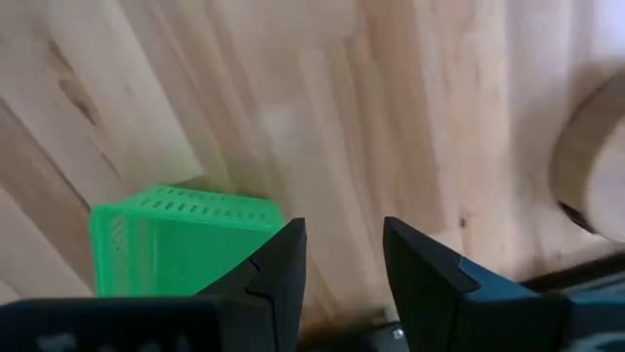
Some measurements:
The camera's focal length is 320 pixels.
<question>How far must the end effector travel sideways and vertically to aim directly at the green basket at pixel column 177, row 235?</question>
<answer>Go 120 mm to the left and 73 mm down.</answer>
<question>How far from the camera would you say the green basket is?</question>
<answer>Around 247 mm.</answer>
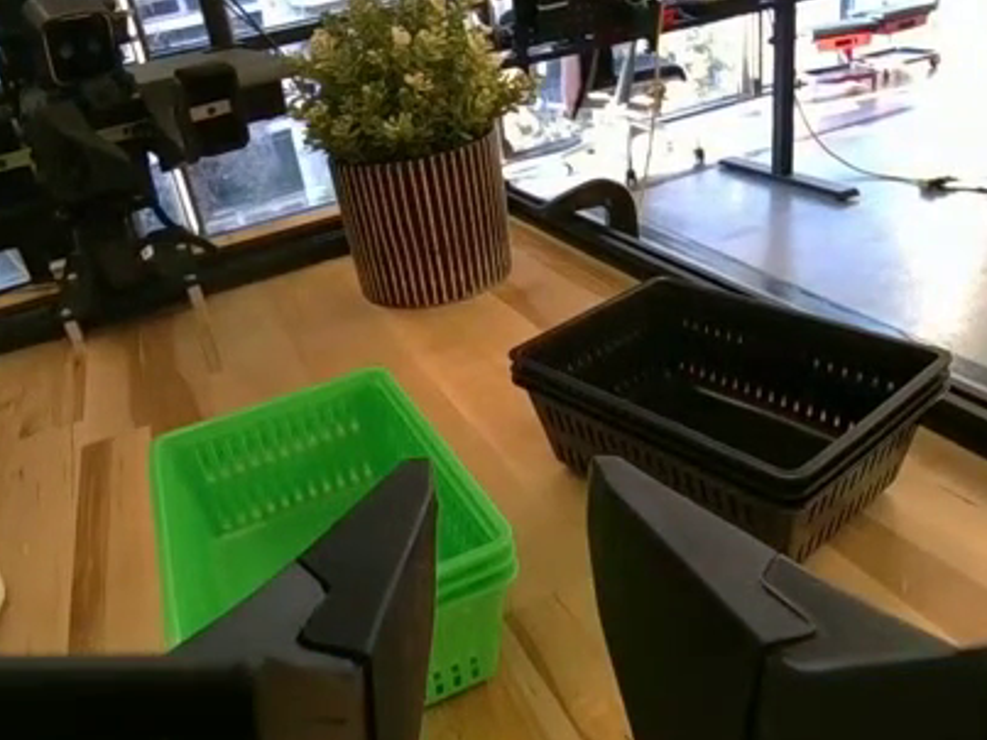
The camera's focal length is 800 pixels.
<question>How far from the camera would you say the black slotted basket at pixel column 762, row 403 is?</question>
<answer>Around 415 mm.</answer>
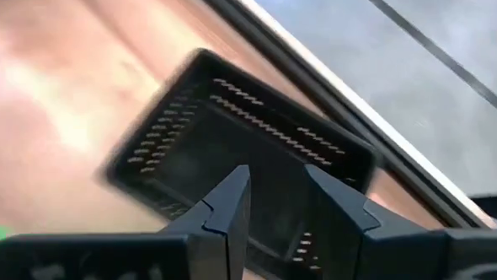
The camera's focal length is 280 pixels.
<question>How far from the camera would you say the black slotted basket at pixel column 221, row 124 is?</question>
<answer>Around 251 mm.</answer>
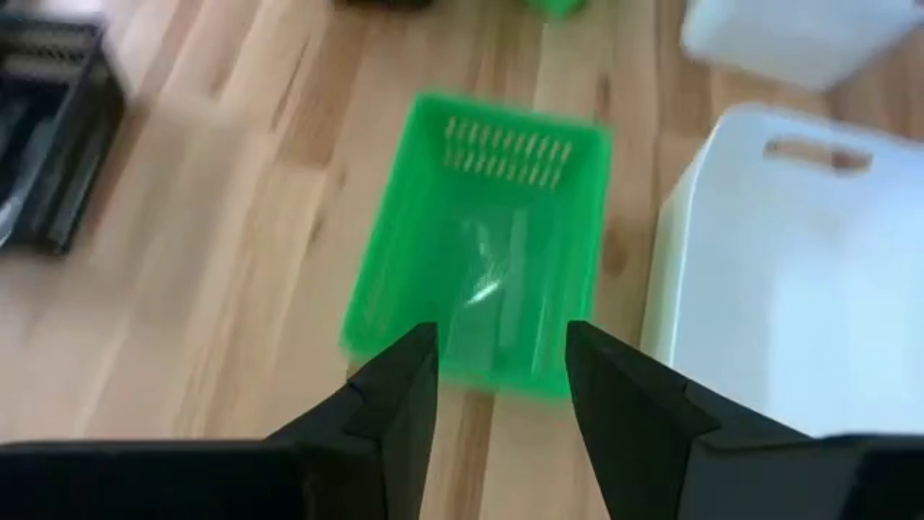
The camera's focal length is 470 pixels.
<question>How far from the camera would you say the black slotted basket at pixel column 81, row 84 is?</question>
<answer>Around 276 mm.</answer>
